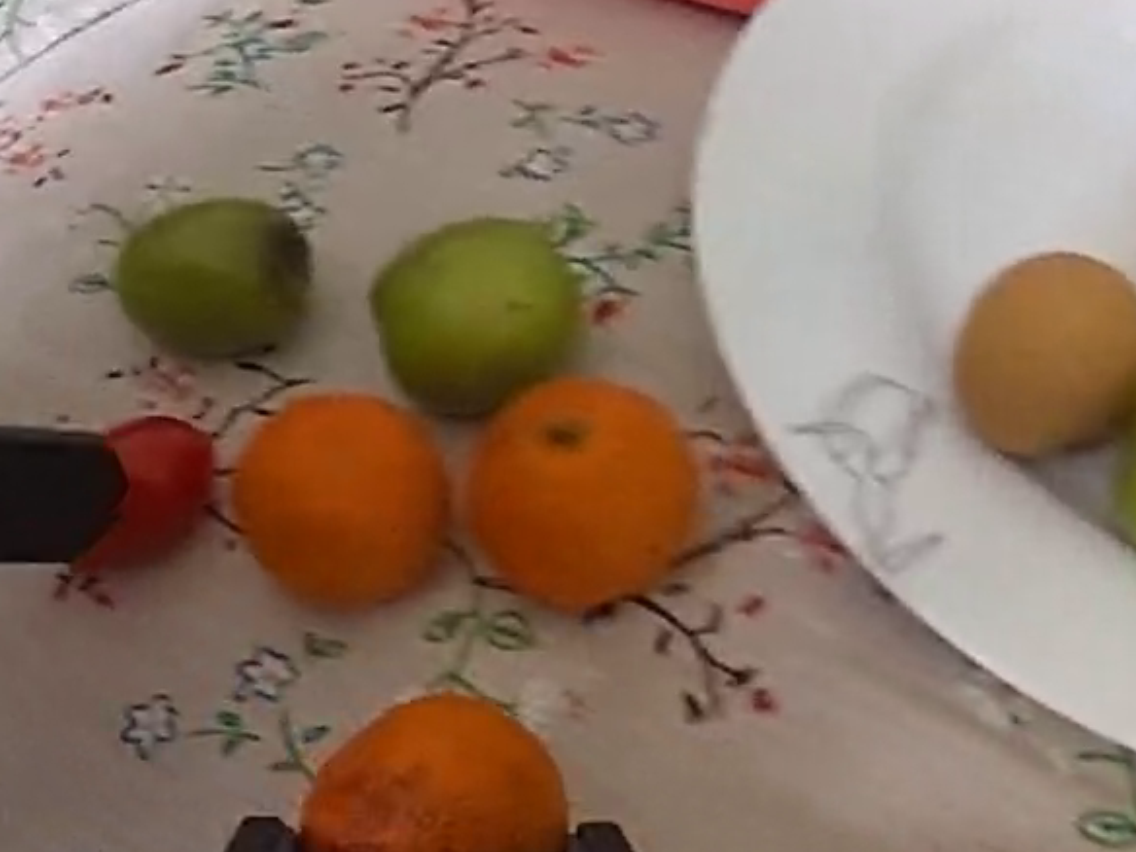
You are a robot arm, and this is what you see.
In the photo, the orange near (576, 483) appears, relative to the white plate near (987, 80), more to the left.
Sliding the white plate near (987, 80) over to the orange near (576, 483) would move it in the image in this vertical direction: down.
